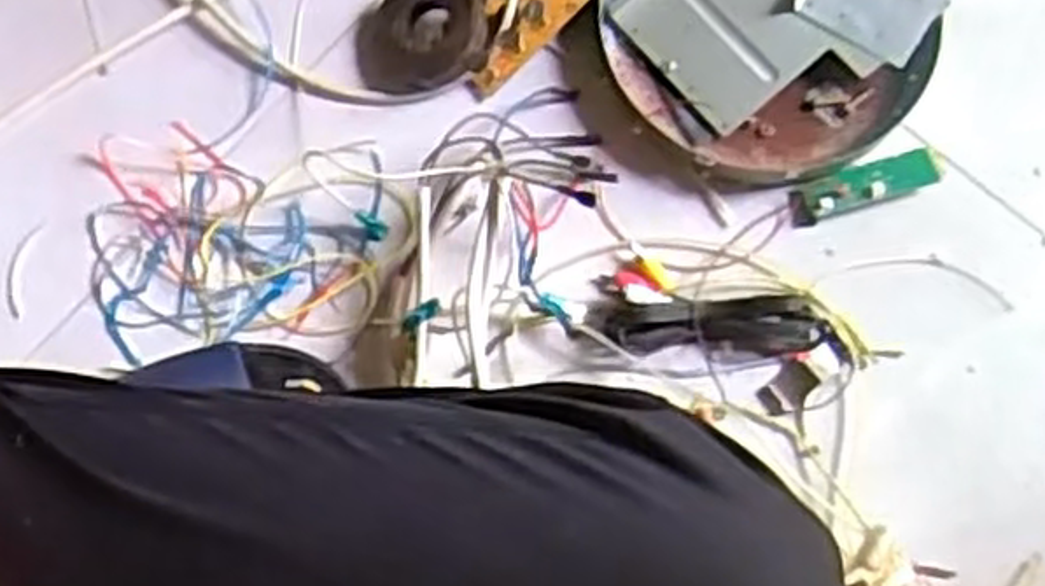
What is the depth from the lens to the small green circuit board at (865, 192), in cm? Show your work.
Edge pixels: (789, 208), (939, 163)
Real size across the line of sight ≈ 9.2 cm
Size in pixels = sqrt((939 - 789)^2 + (208 - 163)^2) = 157 px
Focal length ≈ 1240 px
Distance = focal length * real size / size in pixels = 1240 * 9.2 / 157 = 72.7 cm
